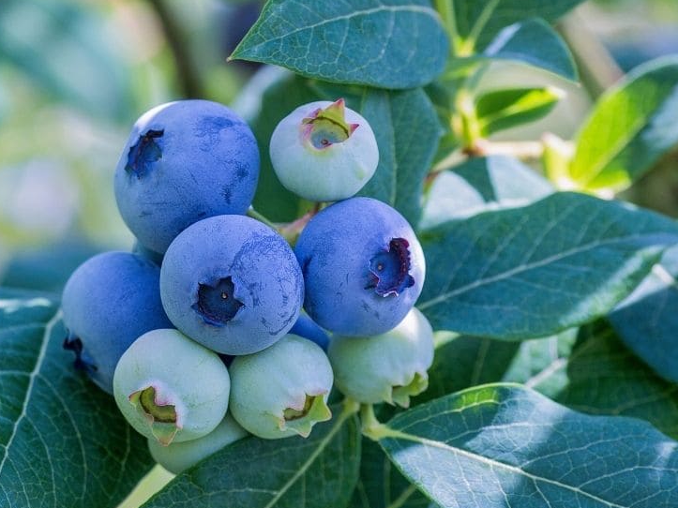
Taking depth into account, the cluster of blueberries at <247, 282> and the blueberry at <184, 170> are 0.015m apart.
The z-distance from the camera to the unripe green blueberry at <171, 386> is 0.194m.
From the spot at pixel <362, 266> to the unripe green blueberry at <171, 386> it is 0.023m.
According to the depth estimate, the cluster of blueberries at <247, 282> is 0.189m from the camera.
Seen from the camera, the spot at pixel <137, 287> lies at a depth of 0.204m.
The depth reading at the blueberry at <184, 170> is 0.198m.
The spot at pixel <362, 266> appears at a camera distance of 0.194m.
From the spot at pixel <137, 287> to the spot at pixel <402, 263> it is 0.029m.
